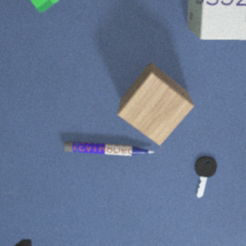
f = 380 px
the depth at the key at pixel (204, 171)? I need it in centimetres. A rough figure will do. ~40 centimetres
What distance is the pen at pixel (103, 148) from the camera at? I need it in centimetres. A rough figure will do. ~39 centimetres
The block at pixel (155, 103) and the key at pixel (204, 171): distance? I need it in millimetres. ~114 millimetres
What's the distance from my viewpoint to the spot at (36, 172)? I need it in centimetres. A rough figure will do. ~41 centimetres
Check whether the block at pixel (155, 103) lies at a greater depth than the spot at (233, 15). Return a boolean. true
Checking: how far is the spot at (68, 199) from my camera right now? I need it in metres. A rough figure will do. ~0.42 metres
